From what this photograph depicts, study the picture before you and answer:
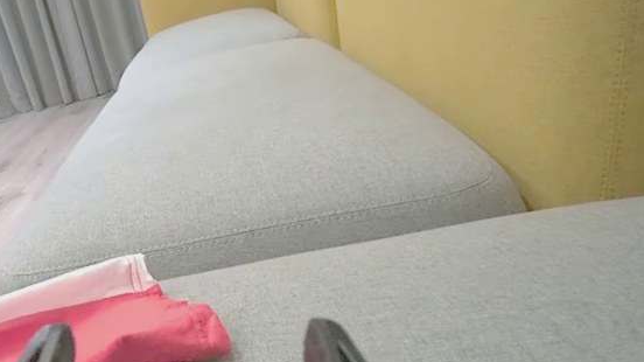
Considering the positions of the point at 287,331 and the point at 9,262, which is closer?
the point at 287,331

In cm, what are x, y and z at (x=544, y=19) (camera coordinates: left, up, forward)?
(-19.2, 13.9, 60.8)

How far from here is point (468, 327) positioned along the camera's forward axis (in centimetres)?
30.8

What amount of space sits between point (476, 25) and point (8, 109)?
3431mm

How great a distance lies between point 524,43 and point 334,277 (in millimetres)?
370

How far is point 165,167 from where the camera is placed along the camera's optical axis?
67.2cm

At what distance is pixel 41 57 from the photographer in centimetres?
338.7

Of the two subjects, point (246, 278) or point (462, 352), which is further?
point (246, 278)

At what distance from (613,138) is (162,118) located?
1.903 feet

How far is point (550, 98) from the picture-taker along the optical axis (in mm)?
610

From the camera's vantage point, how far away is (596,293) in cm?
33.5

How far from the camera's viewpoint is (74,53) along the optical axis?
341.4 centimetres

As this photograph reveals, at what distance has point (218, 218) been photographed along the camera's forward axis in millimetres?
573

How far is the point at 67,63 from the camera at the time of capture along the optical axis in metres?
3.421

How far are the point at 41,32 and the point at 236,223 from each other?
3324 millimetres

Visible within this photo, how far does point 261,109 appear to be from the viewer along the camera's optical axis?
2.749ft

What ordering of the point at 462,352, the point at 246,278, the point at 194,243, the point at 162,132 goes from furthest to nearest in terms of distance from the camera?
the point at 162,132, the point at 194,243, the point at 246,278, the point at 462,352

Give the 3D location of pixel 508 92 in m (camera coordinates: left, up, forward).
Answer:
(-0.185, 0.086, 0.681)

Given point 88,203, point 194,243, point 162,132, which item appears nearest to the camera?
point 194,243

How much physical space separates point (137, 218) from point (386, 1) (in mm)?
689

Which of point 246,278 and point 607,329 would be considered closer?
point 607,329

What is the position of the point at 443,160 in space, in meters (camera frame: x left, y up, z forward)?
(-0.119, 0.017, 0.641)

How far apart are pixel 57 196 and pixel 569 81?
0.544m
